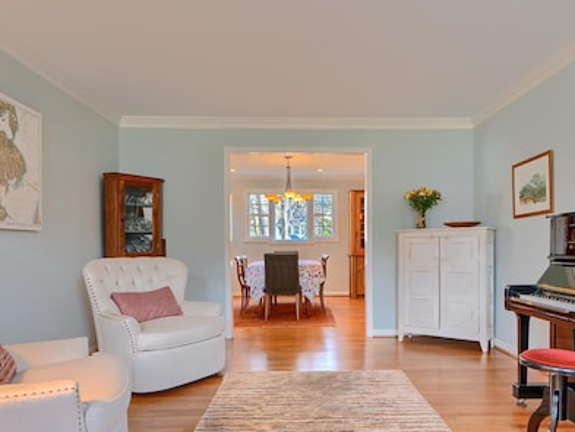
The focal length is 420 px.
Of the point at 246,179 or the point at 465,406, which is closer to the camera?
the point at 465,406

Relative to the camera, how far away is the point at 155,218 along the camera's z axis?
15.0 feet

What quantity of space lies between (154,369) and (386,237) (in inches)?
110

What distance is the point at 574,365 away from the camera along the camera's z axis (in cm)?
193

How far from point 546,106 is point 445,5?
1507 millimetres

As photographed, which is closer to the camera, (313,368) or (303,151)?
(313,368)

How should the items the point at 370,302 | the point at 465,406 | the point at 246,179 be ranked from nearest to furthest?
the point at 465,406, the point at 370,302, the point at 246,179

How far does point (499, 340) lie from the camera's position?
397cm

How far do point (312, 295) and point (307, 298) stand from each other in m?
0.11

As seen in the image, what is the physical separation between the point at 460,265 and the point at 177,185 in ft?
10.1

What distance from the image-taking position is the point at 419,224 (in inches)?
177

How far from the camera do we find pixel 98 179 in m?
4.27

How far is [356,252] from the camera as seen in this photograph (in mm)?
8066

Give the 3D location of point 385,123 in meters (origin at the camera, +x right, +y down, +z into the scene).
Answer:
(1.09, -1.01, 4.63)

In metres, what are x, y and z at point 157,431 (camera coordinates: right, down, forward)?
(-0.74, 1.23, 2.43)

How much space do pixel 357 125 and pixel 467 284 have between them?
6.66ft

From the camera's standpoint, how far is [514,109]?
12.3ft

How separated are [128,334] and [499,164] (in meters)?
3.61

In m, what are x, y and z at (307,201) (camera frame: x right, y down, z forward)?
(0.43, -0.28, 8.41)

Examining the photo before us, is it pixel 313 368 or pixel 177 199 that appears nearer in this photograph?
pixel 313 368

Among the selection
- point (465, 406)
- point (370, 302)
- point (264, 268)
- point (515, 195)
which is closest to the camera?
point (465, 406)

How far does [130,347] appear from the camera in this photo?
116 inches

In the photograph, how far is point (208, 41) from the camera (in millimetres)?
2884
